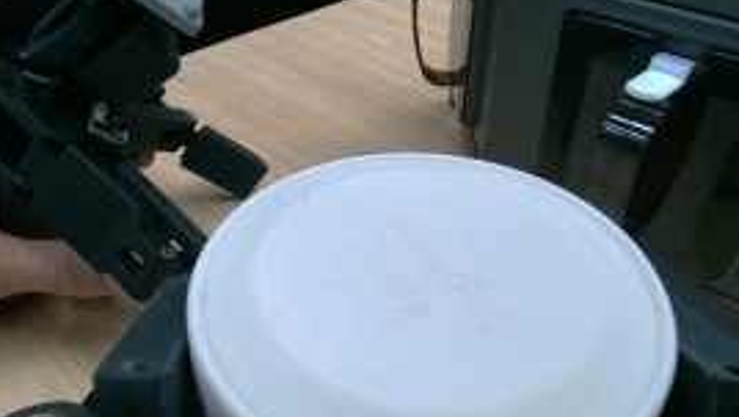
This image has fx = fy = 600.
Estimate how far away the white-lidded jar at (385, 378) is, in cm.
6.6
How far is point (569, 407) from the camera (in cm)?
6.2
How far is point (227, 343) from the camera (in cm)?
6.7
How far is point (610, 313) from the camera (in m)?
0.07
